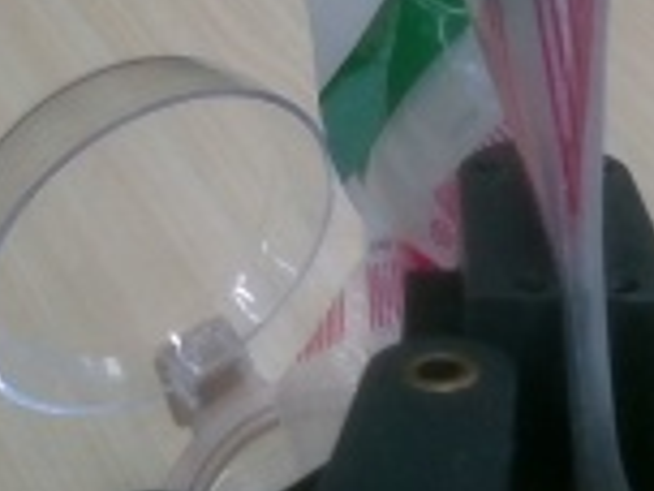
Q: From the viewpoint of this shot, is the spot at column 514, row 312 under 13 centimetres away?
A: yep
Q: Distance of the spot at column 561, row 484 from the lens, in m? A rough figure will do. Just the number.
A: 0.08
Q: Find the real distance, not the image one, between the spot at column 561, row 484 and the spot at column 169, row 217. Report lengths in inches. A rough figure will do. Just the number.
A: 12
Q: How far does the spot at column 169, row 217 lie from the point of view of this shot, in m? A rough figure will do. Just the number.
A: 0.37
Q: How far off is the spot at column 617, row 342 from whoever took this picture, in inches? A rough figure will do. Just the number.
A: 3
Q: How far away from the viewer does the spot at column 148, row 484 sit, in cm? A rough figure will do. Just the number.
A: 32
